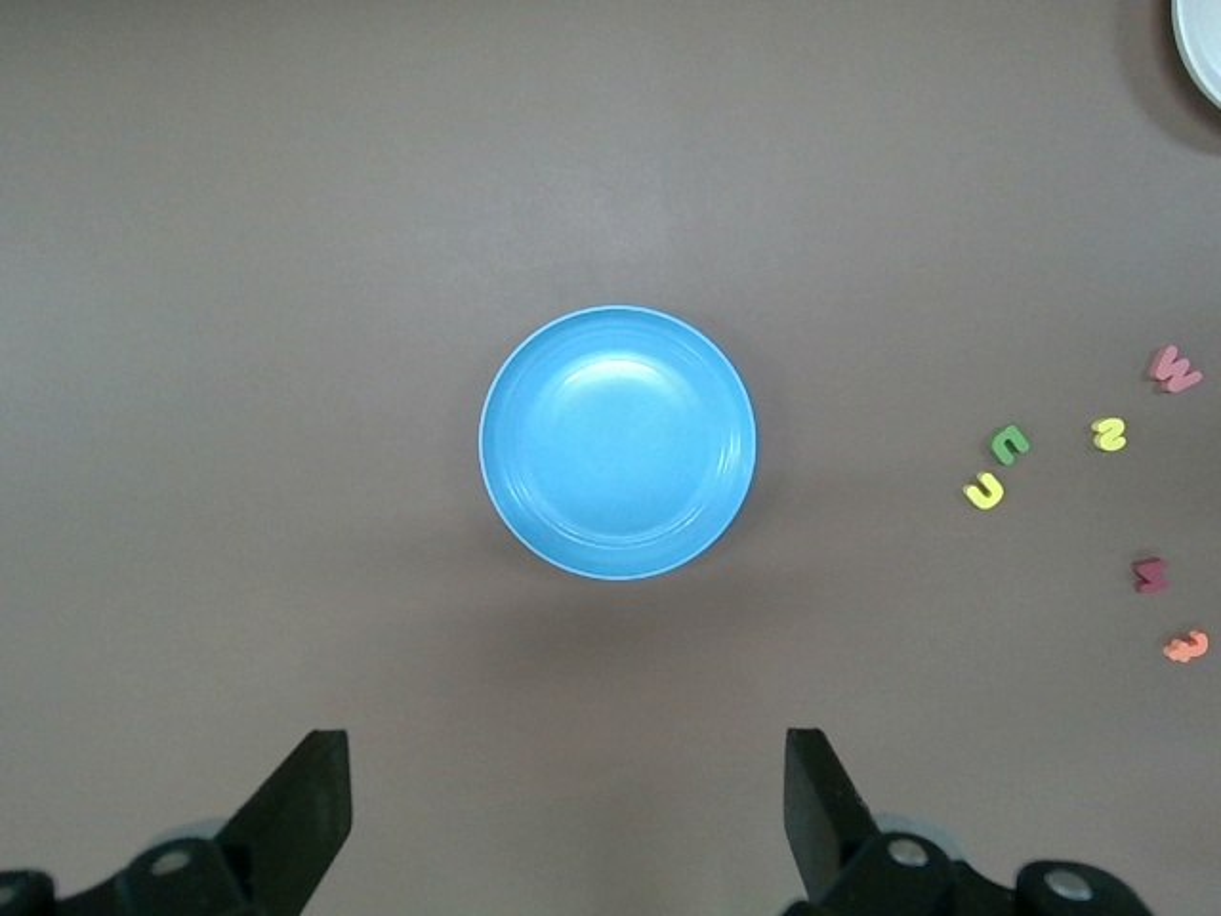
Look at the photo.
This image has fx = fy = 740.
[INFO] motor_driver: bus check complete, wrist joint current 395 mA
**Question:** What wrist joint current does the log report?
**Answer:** The log reports a wrist joint current of 395 mA.

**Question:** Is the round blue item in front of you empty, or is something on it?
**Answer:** It is empty.

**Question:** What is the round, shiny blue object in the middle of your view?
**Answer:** A blue plate.

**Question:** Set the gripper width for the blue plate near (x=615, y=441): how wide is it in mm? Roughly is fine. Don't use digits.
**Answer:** One hundred ninety-seven millimetres

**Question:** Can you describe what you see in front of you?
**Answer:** A blue plate sits in the middle of a plain grey-brown surface, with several small colourful letter-shaped pieces scattered to its right. Part of a white round object shows in the top right corner, and two dark gripper fingers are at the bottom.

